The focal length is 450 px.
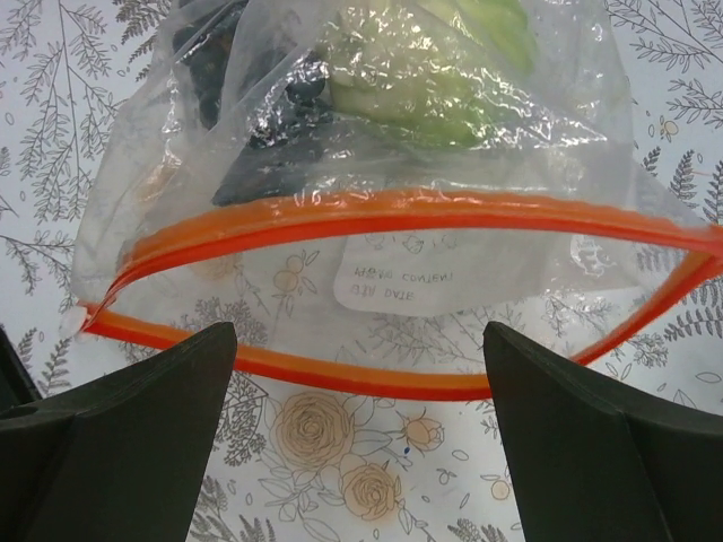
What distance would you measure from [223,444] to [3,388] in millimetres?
121

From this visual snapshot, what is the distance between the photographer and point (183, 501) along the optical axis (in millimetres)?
108

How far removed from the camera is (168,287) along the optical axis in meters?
0.236

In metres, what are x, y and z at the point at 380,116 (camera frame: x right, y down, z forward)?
(0.007, -0.064, 0.179)

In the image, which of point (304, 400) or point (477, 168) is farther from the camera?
point (304, 400)

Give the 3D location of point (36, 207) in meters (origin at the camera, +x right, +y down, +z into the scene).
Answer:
(-0.180, -0.038, 0.243)

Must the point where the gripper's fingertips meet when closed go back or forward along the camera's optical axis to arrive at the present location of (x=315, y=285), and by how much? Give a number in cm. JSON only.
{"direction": "forward", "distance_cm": 8.4}

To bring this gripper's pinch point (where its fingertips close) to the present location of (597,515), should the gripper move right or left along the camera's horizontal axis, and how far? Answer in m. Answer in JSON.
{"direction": "right", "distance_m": 0.043}

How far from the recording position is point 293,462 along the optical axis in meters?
0.222

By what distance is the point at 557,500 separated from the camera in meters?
0.093

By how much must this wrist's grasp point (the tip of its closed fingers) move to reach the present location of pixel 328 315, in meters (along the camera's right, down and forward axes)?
(-0.016, 0.001, 0.082)

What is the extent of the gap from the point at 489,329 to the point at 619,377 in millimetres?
124

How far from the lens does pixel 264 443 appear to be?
0.224 m

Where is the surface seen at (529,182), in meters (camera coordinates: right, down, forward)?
(0.065, -0.036, 0.172)

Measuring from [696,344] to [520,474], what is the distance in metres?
0.172

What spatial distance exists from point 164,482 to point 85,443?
1.34 inches

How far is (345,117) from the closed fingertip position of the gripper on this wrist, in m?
0.090

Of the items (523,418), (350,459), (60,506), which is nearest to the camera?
(60,506)

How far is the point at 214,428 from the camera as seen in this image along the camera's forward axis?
130 millimetres

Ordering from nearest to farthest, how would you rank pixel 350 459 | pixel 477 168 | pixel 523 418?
pixel 523 418
pixel 477 168
pixel 350 459

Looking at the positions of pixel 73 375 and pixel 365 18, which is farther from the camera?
pixel 73 375

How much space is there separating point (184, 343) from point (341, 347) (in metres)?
0.117

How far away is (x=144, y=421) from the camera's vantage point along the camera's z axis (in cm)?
8.8

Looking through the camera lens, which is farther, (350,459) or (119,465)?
(350,459)

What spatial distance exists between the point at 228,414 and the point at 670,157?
27.2cm

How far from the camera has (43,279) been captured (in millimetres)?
238

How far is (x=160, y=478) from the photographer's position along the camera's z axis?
9.6cm
